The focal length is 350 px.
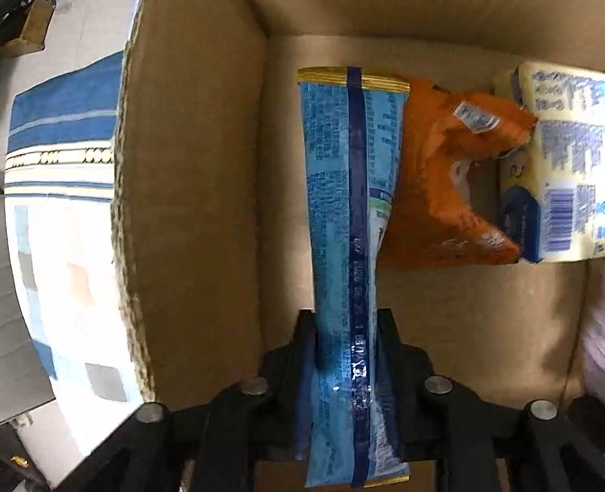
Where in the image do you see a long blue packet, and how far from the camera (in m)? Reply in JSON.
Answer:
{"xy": [347, 184], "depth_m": 0.098}

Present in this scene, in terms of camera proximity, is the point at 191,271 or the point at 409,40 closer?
the point at 191,271

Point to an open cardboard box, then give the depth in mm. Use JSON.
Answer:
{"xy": [192, 184], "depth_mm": 103}

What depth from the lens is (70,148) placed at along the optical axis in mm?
184

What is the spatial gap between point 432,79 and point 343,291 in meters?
0.120

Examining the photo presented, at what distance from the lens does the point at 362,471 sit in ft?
0.301

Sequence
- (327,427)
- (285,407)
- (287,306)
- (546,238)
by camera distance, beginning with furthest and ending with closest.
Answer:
1. (287,306)
2. (546,238)
3. (327,427)
4. (285,407)

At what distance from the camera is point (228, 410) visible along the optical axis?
0.069 m

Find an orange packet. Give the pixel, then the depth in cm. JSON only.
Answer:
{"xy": [440, 195], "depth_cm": 11.5}

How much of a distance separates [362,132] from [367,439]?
0.305ft

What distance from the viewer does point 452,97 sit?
4.34 inches

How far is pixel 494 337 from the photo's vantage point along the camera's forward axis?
16.8 centimetres

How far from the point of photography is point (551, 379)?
0.553 feet

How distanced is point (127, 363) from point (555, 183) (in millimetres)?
260

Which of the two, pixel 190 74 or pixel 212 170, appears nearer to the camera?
pixel 190 74

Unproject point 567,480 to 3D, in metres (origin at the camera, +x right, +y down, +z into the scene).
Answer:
(0.046, 0.045, 0.038)

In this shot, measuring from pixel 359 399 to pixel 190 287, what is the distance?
0.202ft

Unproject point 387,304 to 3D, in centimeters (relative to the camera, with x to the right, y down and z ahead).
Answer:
(4.3, 3.0, 17.1)

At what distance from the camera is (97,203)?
0.185 metres

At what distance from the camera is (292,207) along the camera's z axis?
6.59 inches
